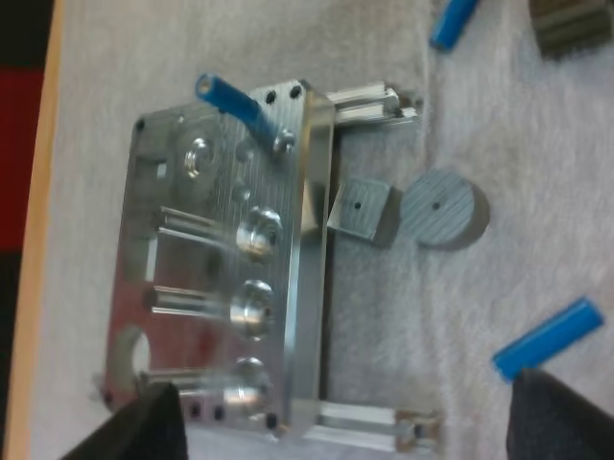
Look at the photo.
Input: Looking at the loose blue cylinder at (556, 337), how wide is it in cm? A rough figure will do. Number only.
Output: 2
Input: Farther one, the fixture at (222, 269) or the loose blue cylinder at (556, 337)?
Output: fixture
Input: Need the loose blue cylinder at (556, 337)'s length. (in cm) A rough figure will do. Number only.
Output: 6
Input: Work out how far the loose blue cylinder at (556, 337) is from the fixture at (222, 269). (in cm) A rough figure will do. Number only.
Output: 22
